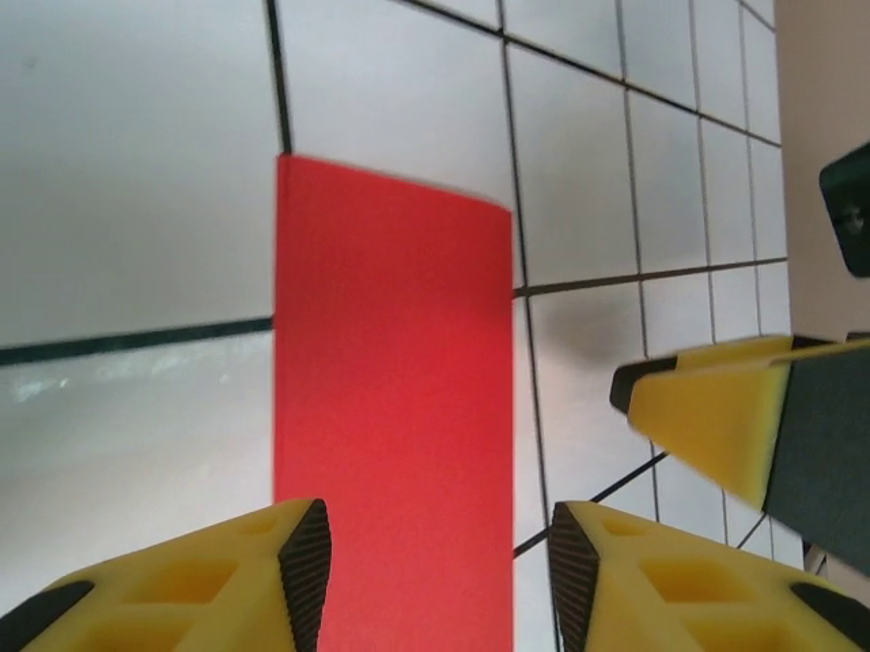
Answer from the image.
To aim the arm at the red sheet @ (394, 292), jog it 1.4 cm left and 0.7 cm up.
